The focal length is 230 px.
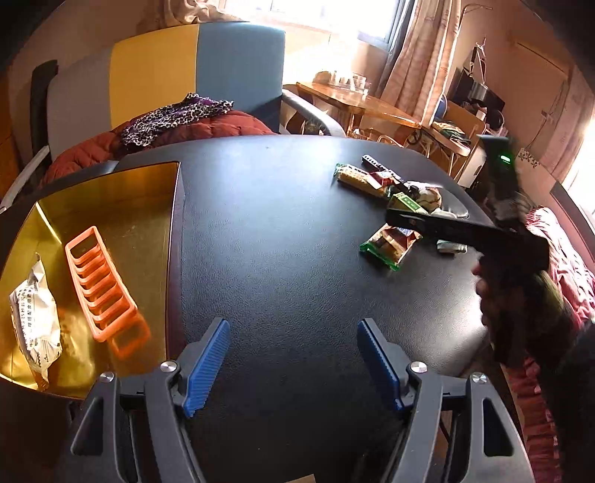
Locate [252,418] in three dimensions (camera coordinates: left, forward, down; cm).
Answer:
(3.2, 14.9, 12.8)

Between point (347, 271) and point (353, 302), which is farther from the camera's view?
point (347, 271)

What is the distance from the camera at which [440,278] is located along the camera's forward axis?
0.907 ft

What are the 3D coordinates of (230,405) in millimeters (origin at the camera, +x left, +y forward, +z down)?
(50, 153, 118)

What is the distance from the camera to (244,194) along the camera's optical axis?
314 mm

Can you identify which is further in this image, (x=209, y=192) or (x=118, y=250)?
(x=209, y=192)

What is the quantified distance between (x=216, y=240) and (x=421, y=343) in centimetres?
26.1

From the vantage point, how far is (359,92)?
1108mm

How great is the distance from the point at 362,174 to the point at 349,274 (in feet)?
0.712

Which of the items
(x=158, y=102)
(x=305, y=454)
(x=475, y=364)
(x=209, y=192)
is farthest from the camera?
(x=158, y=102)

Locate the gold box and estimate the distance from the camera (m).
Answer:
(112, 201), 0.253 m

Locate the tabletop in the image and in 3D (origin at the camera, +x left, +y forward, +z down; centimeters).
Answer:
(279, 223), at (1.7, 28.8, -4.6)

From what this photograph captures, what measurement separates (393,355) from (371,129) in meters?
1.331

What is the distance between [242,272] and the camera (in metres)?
0.235

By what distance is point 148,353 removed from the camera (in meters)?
0.162

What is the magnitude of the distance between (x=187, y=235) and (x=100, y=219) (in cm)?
15.4

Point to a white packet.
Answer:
(35, 316)

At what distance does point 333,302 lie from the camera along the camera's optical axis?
22.9cm

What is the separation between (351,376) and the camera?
184 mm

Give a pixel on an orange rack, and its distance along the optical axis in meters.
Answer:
(102,290), 0.171 meters

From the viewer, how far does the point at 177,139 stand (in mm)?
517
